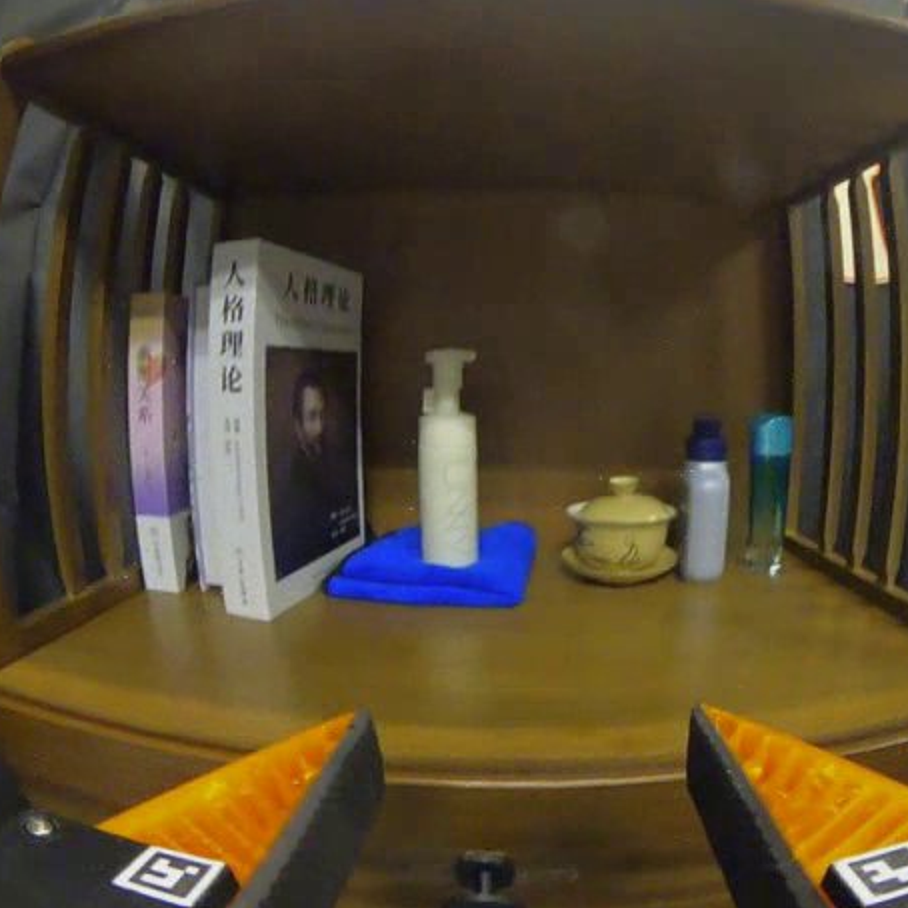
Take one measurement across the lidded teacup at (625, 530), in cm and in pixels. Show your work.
Real size ≈ 7.0 cm
Edges: (572, 528), (669, 532)
Size in pixels = √((669 - 572)² + (532 - 528)²) = 97 px
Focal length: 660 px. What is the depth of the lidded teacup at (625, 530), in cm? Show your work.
Depth = focal length · real size / size in pixels = 660 · 7.0 / 97 = 47.6 cm
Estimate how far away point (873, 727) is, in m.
0.241
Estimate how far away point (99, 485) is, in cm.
36.0
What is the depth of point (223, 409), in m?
0.359
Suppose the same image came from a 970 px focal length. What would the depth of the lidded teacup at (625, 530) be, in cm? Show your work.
Depth = focal length · real size / size in pixels = 970 · 7.0 / 97 = 70.0 cm
